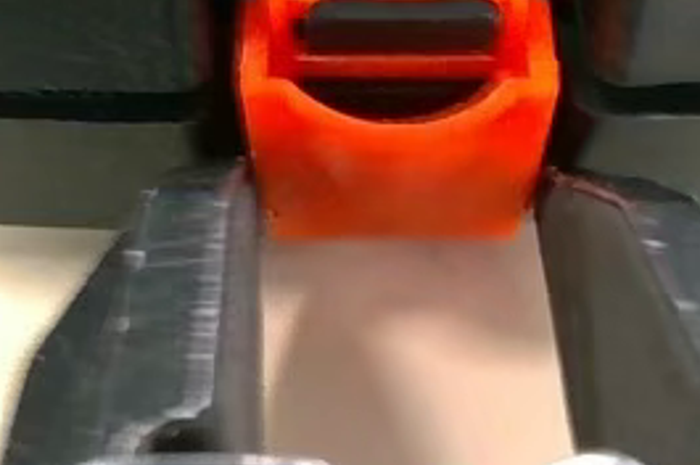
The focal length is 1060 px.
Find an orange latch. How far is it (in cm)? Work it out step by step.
Position in the image: (344, 167)
Opposite edges: (241, 97), (556, 97)
Apparent span = 556 - 241 = 315 px
Actual span ≈ 2.6 cm
Distance = focal length · actual span / apparent span = 1060 · 2.6 / 315 = 8.7 cm
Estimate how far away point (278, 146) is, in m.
0.093
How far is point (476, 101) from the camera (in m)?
0.088
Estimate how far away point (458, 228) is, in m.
0.105
